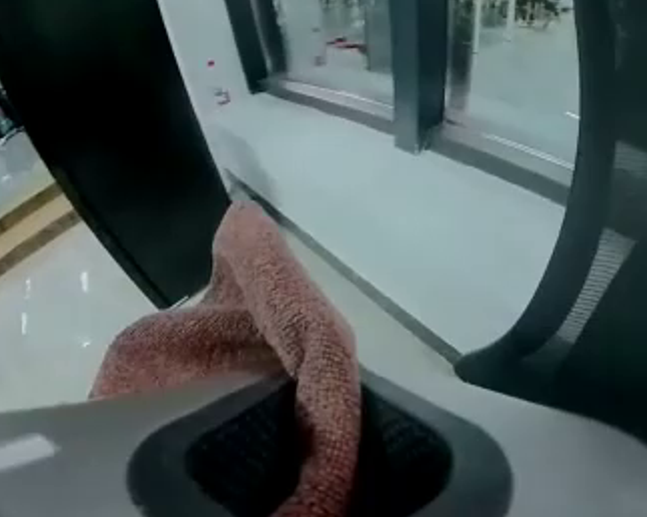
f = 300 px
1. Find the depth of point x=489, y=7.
44 centimeters.
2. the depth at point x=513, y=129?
60 centimeters.
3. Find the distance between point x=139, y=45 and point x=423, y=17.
65 centimeters.
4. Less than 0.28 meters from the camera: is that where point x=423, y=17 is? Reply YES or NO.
NO.
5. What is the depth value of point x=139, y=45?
52 centimeters.
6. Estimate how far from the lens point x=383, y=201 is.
67 centimeters.
